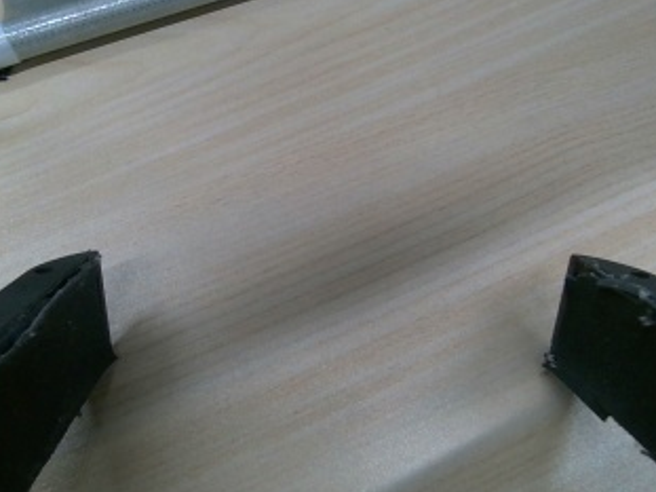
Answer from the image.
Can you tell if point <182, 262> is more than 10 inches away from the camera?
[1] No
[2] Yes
1
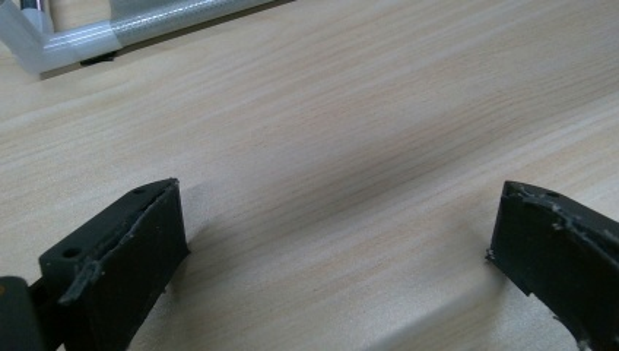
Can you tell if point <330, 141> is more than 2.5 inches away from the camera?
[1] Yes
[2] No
1
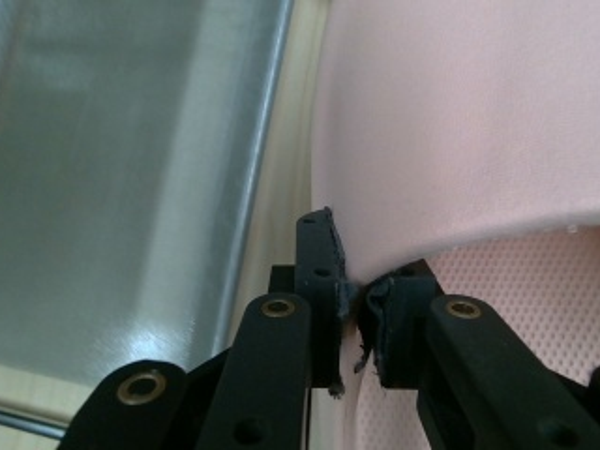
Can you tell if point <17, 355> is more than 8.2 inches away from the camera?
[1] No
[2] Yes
2
